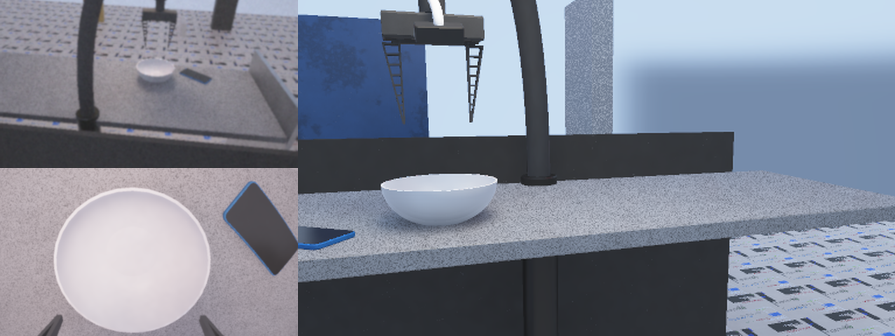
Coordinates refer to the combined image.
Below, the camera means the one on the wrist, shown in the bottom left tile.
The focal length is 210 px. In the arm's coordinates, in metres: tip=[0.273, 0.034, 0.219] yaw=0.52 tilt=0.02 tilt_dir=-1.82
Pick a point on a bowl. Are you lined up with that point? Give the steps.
Bowl: pixel (132, 260)
Spot straight below the gripper: (133, 247)
Gap right in the picture ≈ -0.001 m
Gap up in the picture ≈ -0.019 m
Picture right, in the arm's axes = (cos(yaw), sin(yaw)) = (cos(0.52), sin(0.52)) = (0.868, 0.497)
Picture up, in the arm's axes = (-sin(yaw), cos(yaw)) = (-0.497, 0.868)
Move = gap right × picture right + gap up × picture up = -0.001 × (0.868, 0.497) + (-0.019) × (-0.497, 0.868) = (0.009, -0.017) m
New position = tip + move = (0.273, 0.034) + (0.009, -0.017) = (0.282, 0.017) m
Distance to move = √(0.009² + (-0.017)²) = 0.019 m
Lined up (within 0.02 m)? 0.019 < 0.02, so yes
